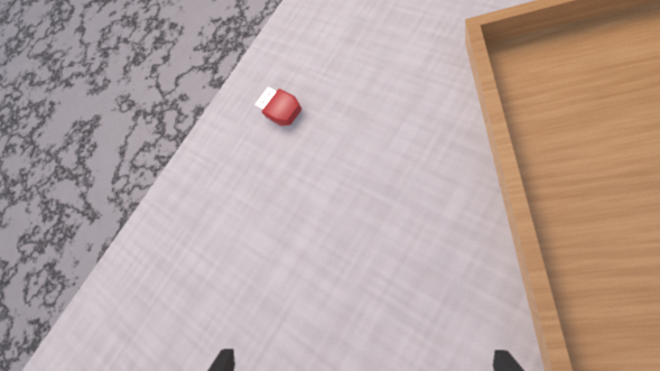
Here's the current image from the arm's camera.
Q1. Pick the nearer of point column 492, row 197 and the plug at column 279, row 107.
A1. Point column 492, row 197

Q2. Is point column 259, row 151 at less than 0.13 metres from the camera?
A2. No

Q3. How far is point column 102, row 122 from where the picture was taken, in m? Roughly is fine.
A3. 1.36 metres

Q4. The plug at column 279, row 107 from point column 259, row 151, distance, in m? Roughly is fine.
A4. 0.03 metres

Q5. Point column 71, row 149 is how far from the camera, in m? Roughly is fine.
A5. 1.37 metres

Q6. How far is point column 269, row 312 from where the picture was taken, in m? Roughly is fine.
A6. 0.20 metres

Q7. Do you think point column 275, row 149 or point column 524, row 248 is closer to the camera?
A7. Point column 524, row 248

